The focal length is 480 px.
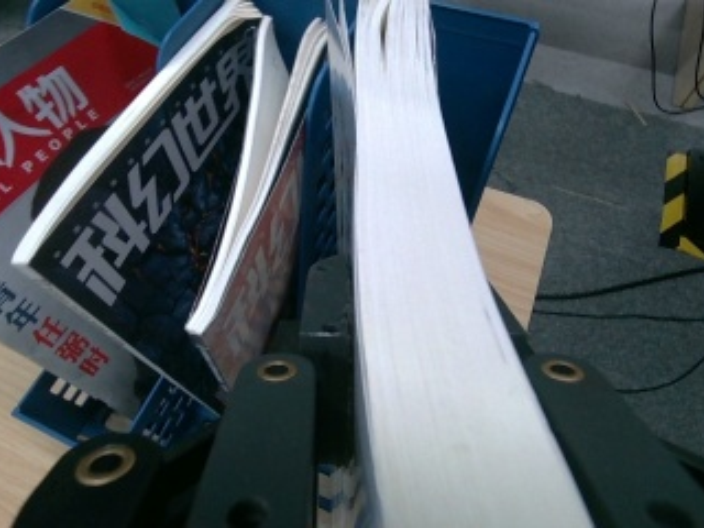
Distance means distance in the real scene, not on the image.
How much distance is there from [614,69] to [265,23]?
1571 mm

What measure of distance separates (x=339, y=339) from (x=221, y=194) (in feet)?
0.79

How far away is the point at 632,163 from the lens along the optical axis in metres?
1.30

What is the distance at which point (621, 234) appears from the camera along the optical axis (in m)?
1.19

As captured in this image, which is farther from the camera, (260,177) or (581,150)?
(581,150)

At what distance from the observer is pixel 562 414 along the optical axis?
6.5 centimetres

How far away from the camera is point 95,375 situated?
1.089ft

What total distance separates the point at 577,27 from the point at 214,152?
1.70 metres

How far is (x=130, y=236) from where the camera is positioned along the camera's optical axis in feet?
0.75

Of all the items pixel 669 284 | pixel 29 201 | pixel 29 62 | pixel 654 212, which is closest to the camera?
pixel 29 62

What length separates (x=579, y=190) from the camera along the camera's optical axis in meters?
1.26

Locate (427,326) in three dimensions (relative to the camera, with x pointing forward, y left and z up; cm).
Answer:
(7.4, -1.2, -1.0)

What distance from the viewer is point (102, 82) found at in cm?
28.5

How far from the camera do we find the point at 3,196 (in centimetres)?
26.6

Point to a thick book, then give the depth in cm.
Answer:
[423, 331], 7.3 cm

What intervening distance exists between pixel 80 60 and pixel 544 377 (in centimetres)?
30.2

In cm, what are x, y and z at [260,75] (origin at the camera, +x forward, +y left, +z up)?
(23.1, 4.4, 9.1)

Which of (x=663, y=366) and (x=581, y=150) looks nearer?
(x=663, y=366)
